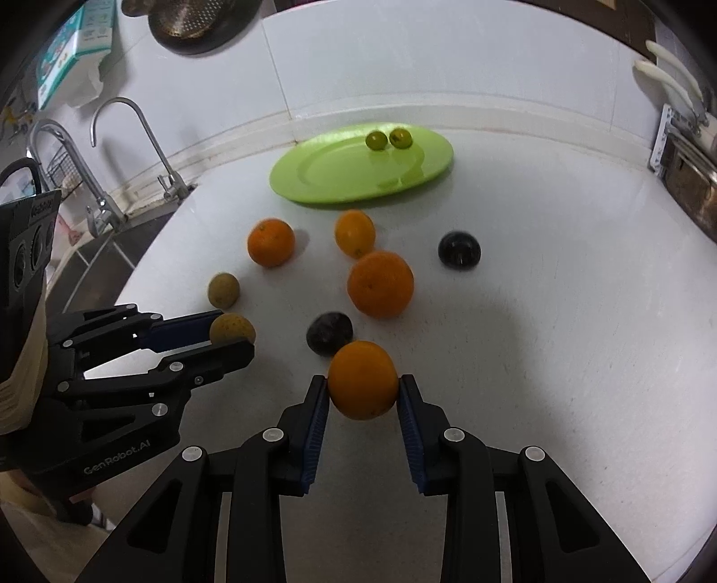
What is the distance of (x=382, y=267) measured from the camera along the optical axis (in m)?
0.15

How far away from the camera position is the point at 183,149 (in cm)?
40.7

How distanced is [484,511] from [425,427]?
3.5 cm

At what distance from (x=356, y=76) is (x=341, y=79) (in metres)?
0.02

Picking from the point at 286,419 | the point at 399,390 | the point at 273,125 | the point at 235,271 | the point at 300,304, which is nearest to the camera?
the point at 286,419

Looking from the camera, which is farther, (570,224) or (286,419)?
(570,224)

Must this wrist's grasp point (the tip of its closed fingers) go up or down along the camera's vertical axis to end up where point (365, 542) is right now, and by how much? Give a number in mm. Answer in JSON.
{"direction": "down", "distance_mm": 81}

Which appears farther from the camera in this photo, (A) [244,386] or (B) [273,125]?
(B) [273,125]

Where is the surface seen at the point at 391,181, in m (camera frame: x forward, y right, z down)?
(0.250, 0.029, -0.123)

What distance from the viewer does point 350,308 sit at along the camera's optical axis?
0.18 meters

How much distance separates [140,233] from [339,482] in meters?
0.61

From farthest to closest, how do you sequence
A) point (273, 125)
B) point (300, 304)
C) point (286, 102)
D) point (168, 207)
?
point (168, 207) → point (273, 125) → point (286, 102) → point (300, 304)

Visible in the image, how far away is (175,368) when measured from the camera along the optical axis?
0.325ft

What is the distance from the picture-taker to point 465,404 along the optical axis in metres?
0.14

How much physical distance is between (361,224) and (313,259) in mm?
50

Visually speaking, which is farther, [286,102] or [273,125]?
[273,125]

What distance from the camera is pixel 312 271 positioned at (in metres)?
0.21

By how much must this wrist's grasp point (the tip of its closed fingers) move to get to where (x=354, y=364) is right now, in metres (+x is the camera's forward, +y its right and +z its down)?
(-0.022, -0.004, -0.014)

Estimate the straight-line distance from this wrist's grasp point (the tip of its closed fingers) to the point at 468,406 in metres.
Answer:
0.06

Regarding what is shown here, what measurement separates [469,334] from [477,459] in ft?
0.35

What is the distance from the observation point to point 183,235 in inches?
11.59

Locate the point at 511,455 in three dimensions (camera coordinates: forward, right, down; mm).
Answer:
(65, 44, 44)

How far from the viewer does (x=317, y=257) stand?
0.715ft

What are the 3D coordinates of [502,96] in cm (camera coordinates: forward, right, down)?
(29.5, 21.9, -33.0)

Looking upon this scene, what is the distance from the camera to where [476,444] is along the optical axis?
67 mm

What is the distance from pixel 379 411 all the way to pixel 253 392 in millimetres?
93

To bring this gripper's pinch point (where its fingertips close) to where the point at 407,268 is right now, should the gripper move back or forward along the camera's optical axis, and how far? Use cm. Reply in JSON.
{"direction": "forward", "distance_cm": 2.7}
